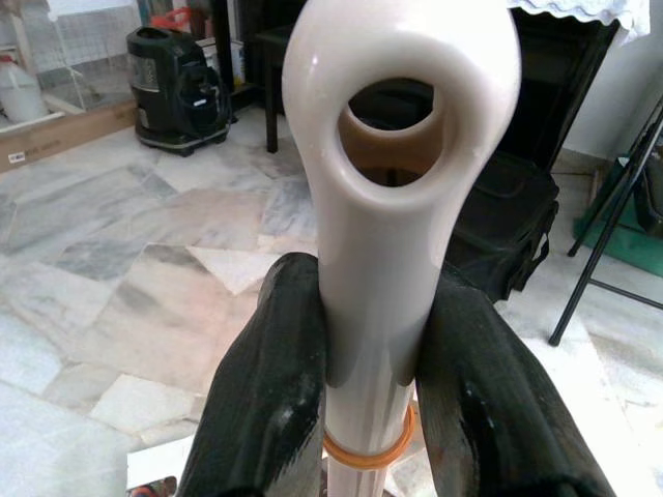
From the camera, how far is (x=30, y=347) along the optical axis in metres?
0.903

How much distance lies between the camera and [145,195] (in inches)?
53.18

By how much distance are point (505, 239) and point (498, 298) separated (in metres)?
0.225

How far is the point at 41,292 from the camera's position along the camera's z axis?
3.333 feet

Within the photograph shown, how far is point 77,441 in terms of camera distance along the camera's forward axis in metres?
0.773

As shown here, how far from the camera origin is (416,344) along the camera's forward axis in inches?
3.16

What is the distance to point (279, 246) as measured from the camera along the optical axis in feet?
4.012

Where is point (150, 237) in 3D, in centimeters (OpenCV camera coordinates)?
(-54.5, -3.0, 120.0)

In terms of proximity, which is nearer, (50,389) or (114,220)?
(50,389)

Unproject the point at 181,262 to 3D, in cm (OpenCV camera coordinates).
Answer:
(-43.0, 3.9, 113.6)

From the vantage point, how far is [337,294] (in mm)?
72

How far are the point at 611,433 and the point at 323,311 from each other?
1066 mm

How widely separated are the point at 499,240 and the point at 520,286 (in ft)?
0.964

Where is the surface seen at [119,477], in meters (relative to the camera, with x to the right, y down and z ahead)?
(-0.390, 0.406, 0.732)

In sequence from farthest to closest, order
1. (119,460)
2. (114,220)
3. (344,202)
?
(114,220)
(119,460)
(344,202)

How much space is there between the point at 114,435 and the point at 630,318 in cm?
129.3

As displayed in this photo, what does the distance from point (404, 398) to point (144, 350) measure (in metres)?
0.959

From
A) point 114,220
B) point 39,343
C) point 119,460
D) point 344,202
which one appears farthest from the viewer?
point 114,220

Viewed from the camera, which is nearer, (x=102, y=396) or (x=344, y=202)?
(x=344, y=202)

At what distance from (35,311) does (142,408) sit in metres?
0.394

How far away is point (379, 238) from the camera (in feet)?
0.204

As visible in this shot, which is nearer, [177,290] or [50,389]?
[50,389]

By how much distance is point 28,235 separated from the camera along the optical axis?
45.68 inches
